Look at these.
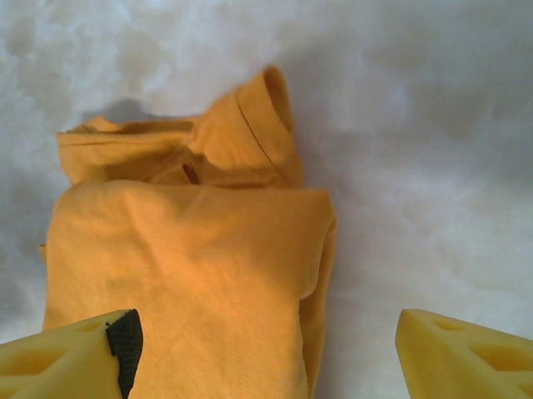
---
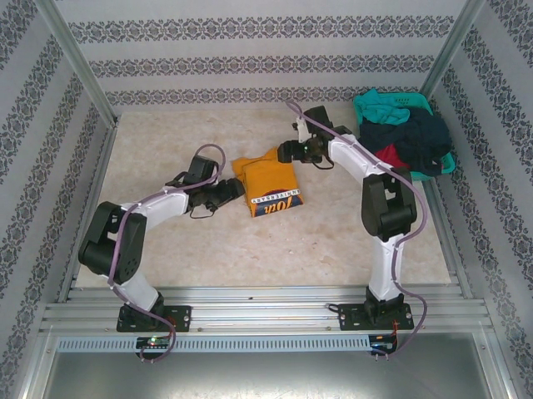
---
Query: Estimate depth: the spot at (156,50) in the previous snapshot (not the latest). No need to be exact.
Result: approximately 22 cm
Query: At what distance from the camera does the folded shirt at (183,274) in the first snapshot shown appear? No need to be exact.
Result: approximately 15 cm
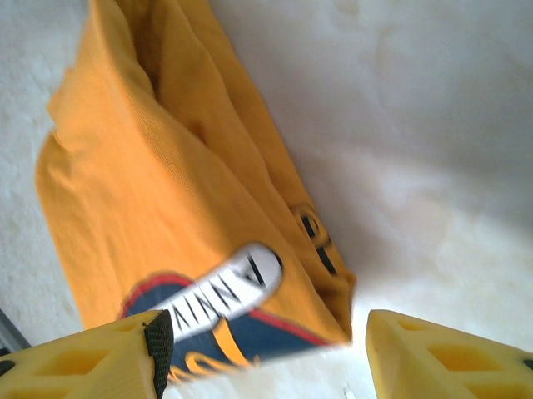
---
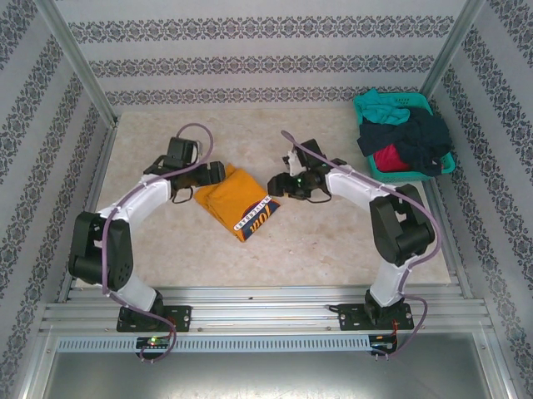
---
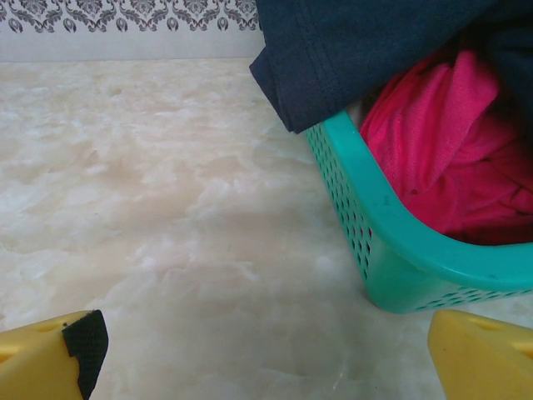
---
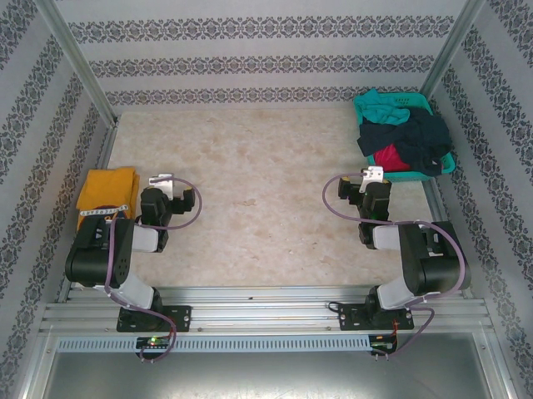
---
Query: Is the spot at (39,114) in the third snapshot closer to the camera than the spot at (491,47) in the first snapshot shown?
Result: no
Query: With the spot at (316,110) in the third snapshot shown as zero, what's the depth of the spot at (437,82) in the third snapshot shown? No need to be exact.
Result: approximately -3 cm
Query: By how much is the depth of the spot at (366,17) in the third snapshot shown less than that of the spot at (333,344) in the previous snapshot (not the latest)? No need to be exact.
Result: 4 cm
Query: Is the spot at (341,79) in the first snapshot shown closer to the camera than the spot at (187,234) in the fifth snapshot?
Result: yes
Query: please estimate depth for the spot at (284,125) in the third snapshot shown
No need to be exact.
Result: approximately 17 cm
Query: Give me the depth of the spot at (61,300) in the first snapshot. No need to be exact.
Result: approximately 19 cm
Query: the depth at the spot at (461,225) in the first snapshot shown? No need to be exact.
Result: approximately 16 cm
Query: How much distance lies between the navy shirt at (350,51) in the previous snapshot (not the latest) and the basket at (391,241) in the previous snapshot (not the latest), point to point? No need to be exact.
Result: approximately 8 cm
